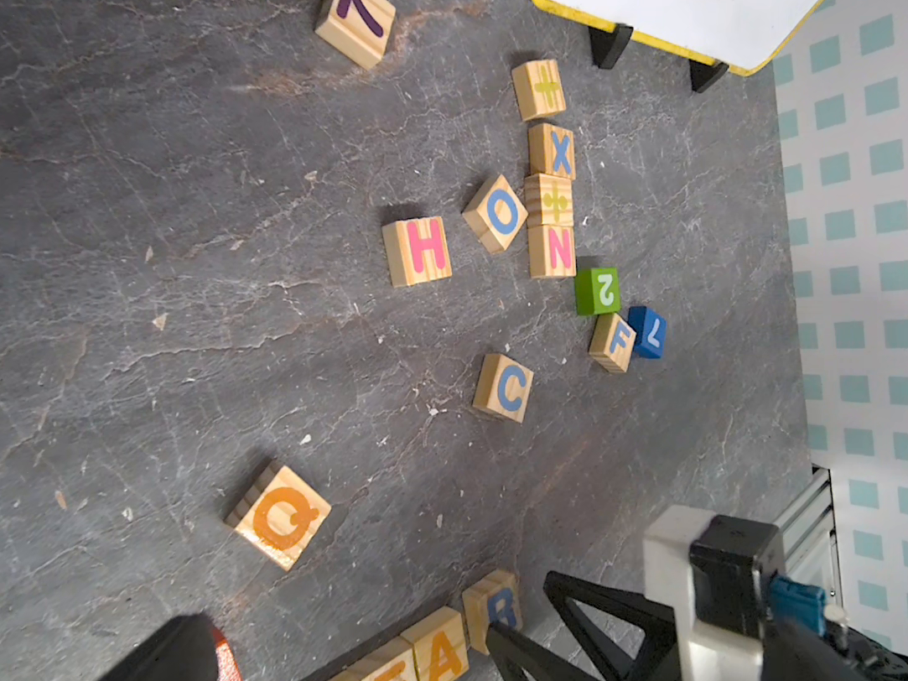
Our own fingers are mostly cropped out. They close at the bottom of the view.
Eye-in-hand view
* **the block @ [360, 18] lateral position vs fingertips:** Left 57 mm.
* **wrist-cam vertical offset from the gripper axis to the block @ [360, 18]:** Up 93 mm.
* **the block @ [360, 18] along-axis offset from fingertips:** 237 mm.
